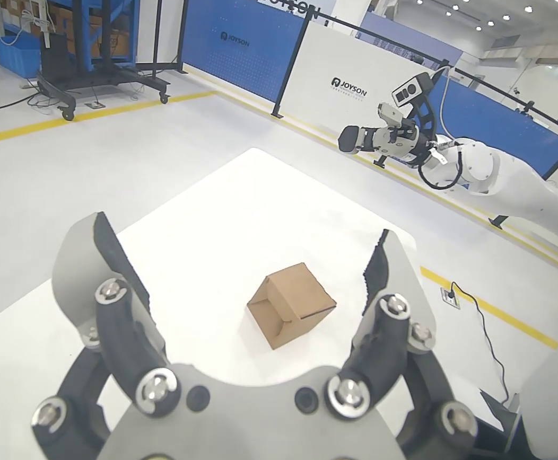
Prompt: Measured from the camera, is the carton at (x=291, y=304) farther than the point at (x=406, y=11)?
Response: No

Prompt: Can you measure the carton at (x=291, y=304) to the point at (x=145, y=81)?
Response: ~2.74 metres

Prompt: depth of the point at (x=462, y=12)
Response: ~4.74 metres

Prompt: How much larger is the depth of the point at (x=377, y=76) than that of the point at (x=328, y=197)?
Response: ~1.83 metres

Prompt: Tell me how far into the scene the point at (x=145, y=81) sits, measured from the camera.
Response: ~2.22 metres

Prompt: How much distance separates the camera from the point at (x=115, y=88)?
Response: ~2.21 metres

Prompt: Work out how far the point at (x=401, y=298) is from the camera's viewpoint.
Response: ~0.09 metres

